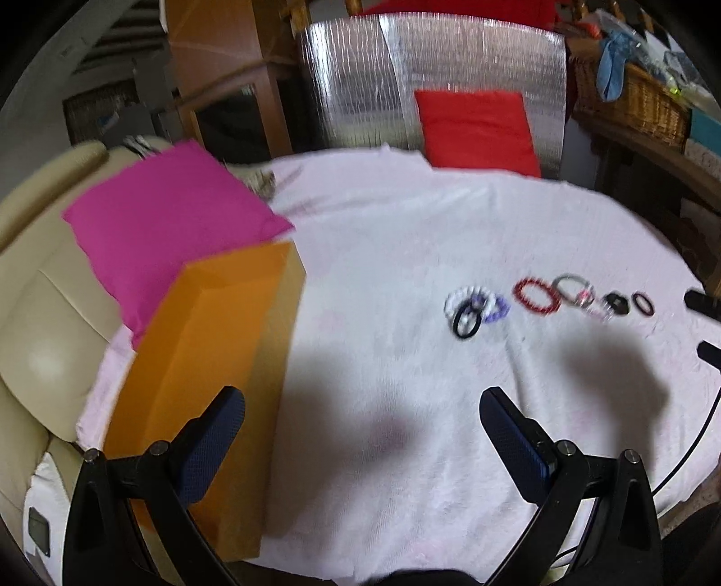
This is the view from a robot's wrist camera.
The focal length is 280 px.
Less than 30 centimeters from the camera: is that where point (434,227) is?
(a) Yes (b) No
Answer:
b
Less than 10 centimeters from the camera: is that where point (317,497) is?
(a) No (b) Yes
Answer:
a
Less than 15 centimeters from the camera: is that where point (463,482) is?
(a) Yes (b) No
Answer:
b
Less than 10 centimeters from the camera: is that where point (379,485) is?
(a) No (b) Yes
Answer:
a
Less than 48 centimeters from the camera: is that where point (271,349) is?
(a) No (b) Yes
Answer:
b
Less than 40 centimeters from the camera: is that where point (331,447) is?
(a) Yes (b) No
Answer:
a
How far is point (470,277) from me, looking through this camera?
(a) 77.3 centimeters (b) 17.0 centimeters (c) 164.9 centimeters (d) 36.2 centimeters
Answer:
d
